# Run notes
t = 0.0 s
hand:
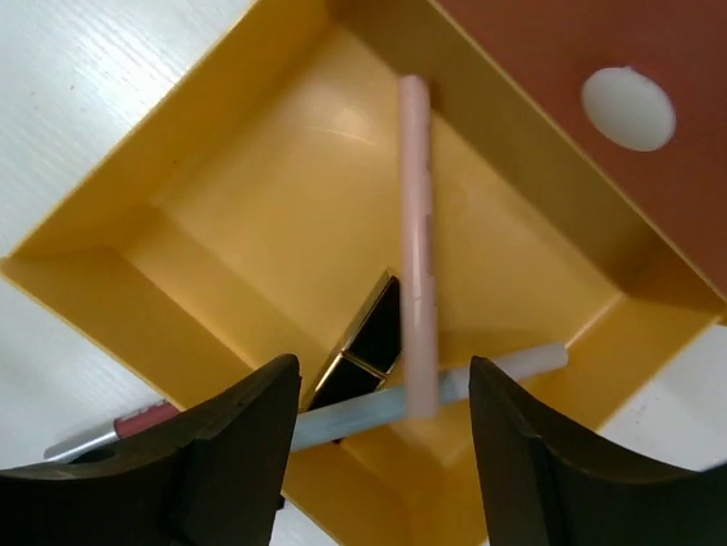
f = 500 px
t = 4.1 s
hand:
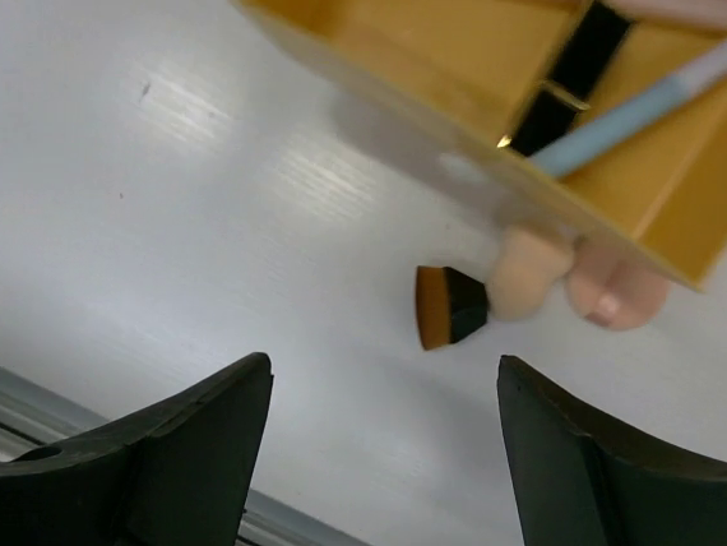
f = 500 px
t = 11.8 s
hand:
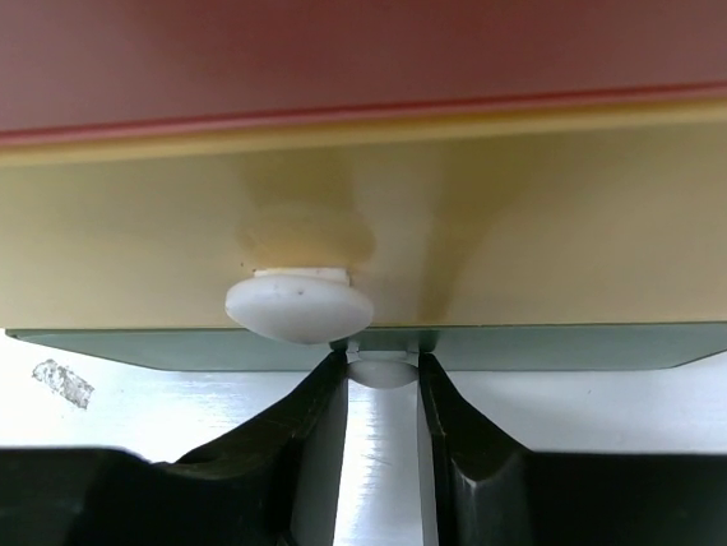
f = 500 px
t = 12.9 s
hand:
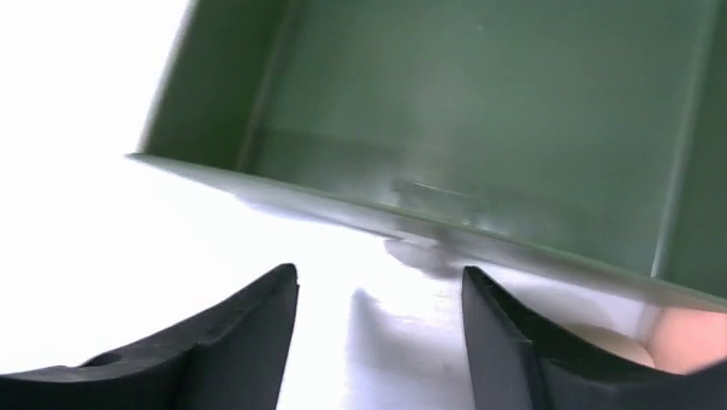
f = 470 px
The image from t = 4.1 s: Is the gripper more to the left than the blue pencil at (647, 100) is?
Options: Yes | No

Yes

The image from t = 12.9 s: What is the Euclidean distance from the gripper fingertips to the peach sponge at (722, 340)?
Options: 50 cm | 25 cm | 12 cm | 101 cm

12 cm

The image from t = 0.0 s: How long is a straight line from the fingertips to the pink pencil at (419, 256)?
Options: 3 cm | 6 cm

6 cm

